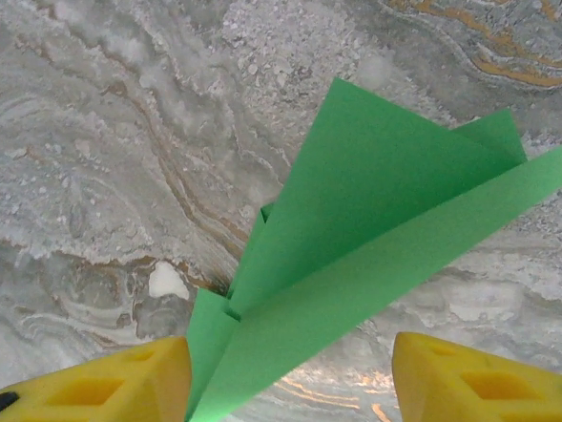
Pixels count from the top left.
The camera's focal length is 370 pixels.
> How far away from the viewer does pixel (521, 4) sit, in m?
0.119
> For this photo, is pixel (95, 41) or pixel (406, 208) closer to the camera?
pixel (406, 208)
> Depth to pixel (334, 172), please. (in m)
0.133
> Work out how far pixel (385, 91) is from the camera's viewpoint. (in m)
0.135
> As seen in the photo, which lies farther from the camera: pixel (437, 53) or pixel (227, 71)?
pixel (227, 71)
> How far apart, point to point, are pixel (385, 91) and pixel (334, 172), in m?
0.036
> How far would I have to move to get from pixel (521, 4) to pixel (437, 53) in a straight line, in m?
0.029
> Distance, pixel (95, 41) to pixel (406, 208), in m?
0.155
